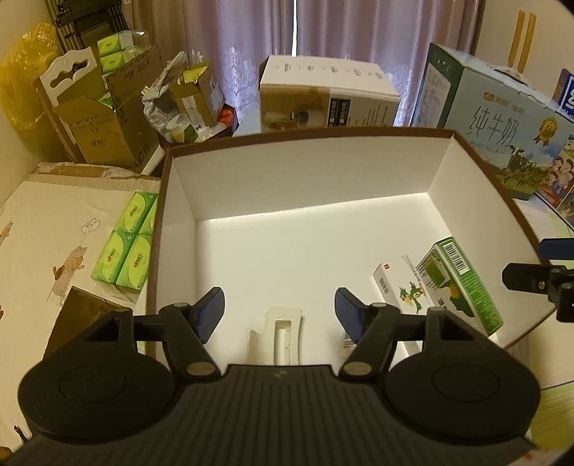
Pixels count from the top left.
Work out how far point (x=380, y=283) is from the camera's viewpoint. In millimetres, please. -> Around 270 millimetres
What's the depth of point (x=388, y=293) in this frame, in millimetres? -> Around 257 millimetres
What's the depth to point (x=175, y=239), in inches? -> Around 9.1 inches
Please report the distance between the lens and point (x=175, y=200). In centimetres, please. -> Around 24.5 centimetres
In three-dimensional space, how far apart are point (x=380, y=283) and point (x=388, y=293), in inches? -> Around 0.7 inches
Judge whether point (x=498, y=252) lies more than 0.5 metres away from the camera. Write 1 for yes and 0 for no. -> 0
